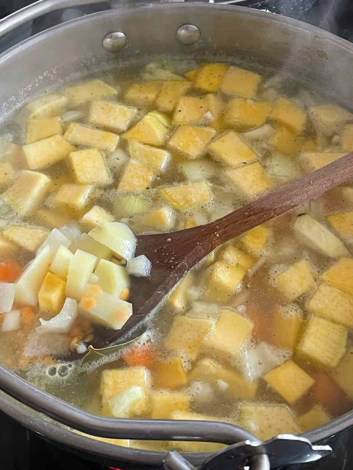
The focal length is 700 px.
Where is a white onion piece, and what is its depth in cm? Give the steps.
Position in the image: (60, 319)
Edge pixels: (41, 333), (76, 305)
Span in the image = √((76 − 41)² + (333 − 305)²) = 45 px
Physical span ≈ 2.0 cm
Depth = focal length × physical span ÷ span in the image = 700 × 2.0 ÷ 45 = 31.1 cm
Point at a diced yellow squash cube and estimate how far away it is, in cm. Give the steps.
Position in the image: (225, 375)
Edge pixels: (194, 366), (255, 394)
Span in the image = √((255 − 194)² + (394 − 366)²) = 67 px
Physical span ≈ 3.0 cm
Depth = focal length × physical span ÷ span in the image = 700 × 3.0 ÷ 67 = 31.3 cm
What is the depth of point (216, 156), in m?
0.380
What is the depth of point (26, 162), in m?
0.378
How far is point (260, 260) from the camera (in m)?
0.341
